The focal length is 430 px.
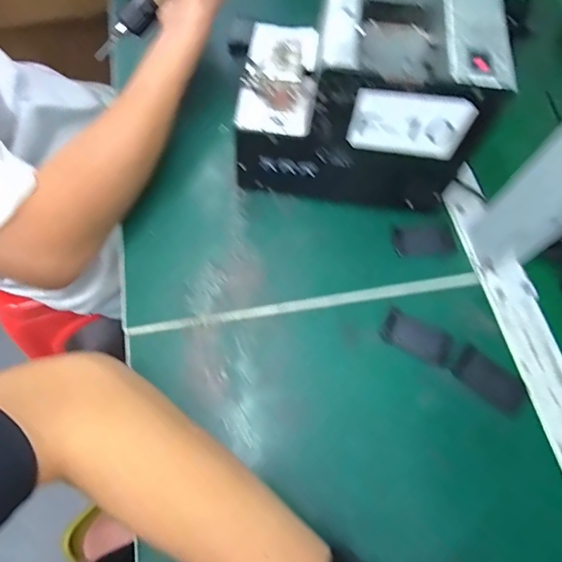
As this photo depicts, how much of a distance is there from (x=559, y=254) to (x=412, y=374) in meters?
0.181

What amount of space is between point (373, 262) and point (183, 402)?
199 millimetres

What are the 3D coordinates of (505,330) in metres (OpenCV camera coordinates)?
(0.182, 0.040, 0.364)

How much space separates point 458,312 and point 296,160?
180 mm

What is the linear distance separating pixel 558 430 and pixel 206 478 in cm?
26.1

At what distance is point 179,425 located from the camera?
10.44 inches

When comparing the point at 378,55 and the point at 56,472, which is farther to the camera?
the point at 378,55

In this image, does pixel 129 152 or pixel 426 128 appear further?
pixel 129 152

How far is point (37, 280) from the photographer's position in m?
0.324

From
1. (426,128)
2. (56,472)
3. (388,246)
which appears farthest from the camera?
(388,246)

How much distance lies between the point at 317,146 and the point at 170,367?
206mm

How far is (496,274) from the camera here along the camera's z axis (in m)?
0.380

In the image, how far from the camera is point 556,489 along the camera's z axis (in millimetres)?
322

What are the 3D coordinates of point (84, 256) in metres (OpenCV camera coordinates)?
(-0.158, -0.020, 0.342)

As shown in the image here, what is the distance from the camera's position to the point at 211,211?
0.400 m

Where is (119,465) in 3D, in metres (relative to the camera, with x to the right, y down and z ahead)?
(-0.090, 0.103, 0.246)

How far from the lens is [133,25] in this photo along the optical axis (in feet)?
1.337

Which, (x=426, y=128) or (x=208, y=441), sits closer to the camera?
(x=208, y=441)

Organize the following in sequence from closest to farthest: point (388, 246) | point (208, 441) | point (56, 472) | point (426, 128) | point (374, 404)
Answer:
point (56, 472), point (208, 441), point (426, 128), point (374, 404), point (388, 246)

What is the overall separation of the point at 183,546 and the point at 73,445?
0.081 meters

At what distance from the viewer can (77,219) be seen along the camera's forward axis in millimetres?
322

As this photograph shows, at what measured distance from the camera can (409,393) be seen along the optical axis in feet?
1.116

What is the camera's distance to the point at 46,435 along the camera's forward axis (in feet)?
0.760
